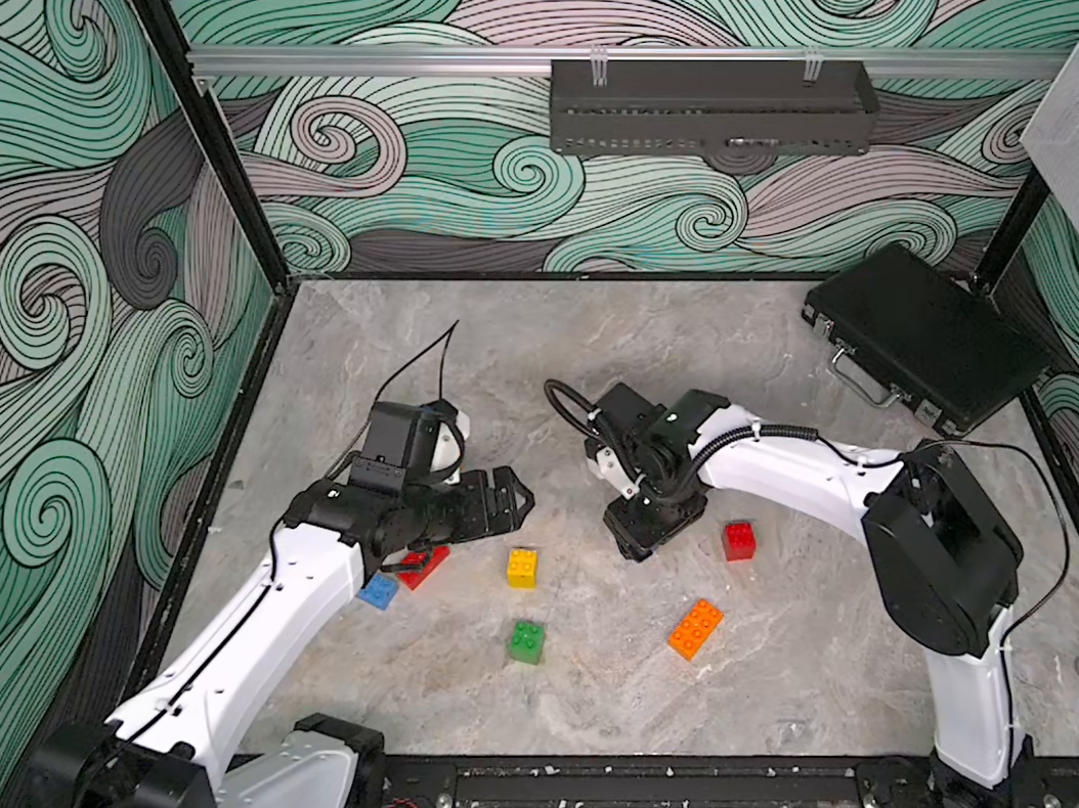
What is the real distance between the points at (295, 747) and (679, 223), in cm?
88.6
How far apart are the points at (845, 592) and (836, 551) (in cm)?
5.3
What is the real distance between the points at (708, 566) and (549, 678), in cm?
23.2
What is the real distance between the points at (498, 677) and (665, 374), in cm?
47.4
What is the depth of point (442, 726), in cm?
80.6
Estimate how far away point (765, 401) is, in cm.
108.5
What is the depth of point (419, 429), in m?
0.662
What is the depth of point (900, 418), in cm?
105.8
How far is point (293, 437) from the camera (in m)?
1.039
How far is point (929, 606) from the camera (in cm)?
50.8
